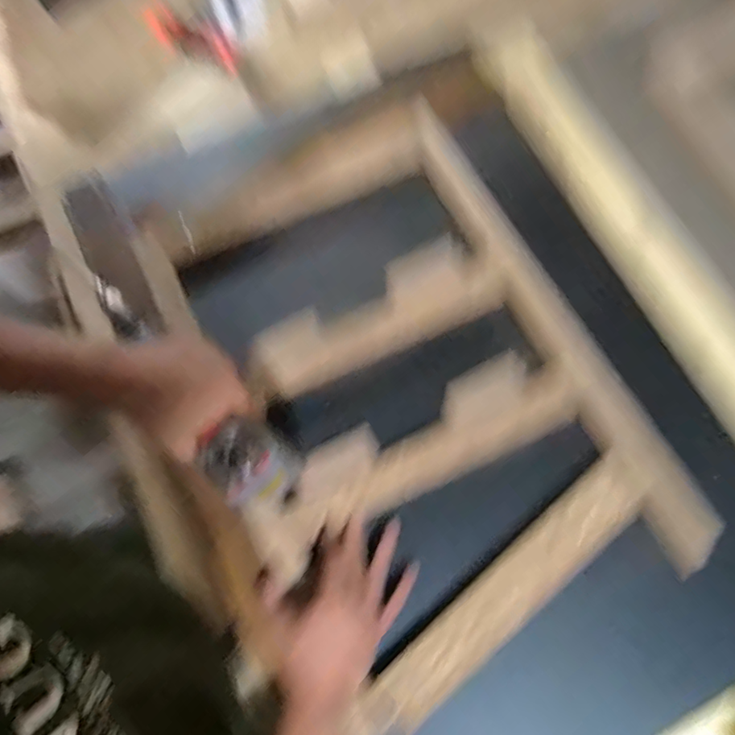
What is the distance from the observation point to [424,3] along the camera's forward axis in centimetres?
75.4

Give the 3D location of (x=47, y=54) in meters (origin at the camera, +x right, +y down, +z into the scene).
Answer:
(-0.423, -0.413, 0.778)

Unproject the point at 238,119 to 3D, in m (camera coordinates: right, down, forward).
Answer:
(-0.162, -0.312, 0.727)

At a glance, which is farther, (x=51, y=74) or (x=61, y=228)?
(x=51, y=74)

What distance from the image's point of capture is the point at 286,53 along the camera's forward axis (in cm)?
86.3

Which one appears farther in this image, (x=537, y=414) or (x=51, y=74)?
(x=51, y=74)

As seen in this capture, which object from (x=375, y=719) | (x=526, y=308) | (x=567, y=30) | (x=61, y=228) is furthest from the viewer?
(x=567, y=30)

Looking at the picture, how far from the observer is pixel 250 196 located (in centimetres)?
66.4

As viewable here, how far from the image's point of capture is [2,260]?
1.221 metres

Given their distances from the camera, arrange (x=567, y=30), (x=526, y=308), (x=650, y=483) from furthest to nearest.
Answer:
1. (x=567, y=30)
2. (x=526, y=308)
3. (x=650, y=483)

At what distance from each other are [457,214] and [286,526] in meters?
0.390

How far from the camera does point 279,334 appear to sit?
57.9 cm

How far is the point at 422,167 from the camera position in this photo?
0.657 m

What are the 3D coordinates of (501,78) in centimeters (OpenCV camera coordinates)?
(17.8, -37.7, 74.2)

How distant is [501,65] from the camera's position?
74.5 centimetres

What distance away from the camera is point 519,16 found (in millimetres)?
759

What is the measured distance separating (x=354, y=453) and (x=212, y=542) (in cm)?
16.4

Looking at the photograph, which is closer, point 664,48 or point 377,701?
point 377,701

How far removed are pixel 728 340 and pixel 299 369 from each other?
0.478m

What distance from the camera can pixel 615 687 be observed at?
0.475m

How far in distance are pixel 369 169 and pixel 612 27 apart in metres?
0.398

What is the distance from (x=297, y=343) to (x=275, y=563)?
22.0 cm
